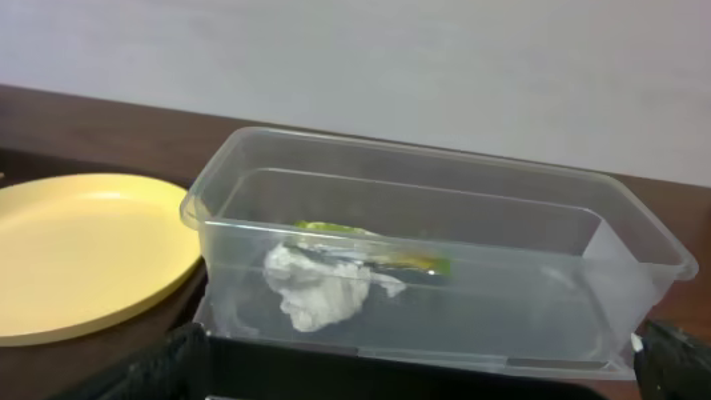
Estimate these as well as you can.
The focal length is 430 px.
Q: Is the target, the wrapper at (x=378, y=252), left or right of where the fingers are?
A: Left
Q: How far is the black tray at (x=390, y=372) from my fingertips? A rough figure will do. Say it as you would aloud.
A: Seven inches
